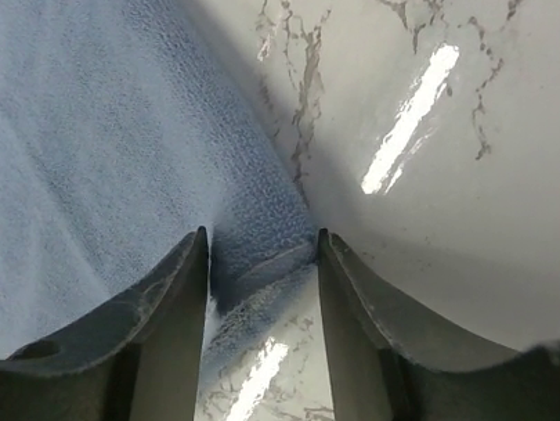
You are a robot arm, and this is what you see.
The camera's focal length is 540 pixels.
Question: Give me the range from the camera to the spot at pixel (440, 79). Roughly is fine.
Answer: around 13 cm

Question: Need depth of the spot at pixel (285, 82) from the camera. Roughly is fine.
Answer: around 15 cm

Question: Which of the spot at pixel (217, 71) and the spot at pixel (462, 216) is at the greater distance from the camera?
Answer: the spot at pixel (217, 71)

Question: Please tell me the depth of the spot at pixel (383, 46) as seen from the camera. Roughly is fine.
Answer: around 13 cm

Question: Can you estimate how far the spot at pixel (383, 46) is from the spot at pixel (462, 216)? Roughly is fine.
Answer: around 5 cm

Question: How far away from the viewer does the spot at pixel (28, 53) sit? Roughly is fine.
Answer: around 23 cm

